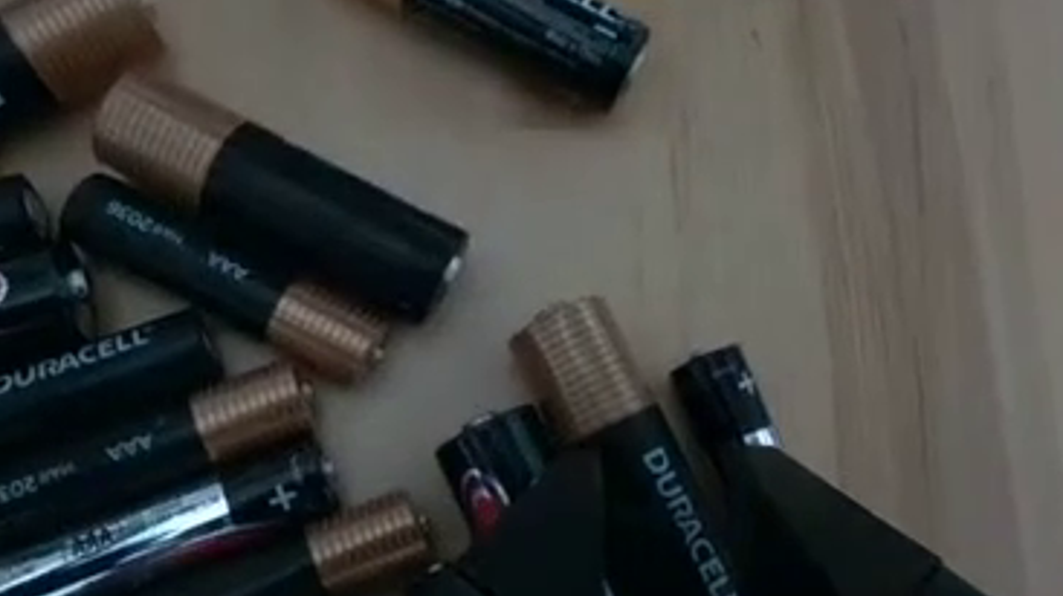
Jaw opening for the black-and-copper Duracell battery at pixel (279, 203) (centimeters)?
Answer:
1.4 centimeters wide.
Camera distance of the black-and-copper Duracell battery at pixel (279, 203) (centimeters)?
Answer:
Estimated at 11.8 centimeters.
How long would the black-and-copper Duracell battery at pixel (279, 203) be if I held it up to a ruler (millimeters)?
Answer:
around 49 millimeters
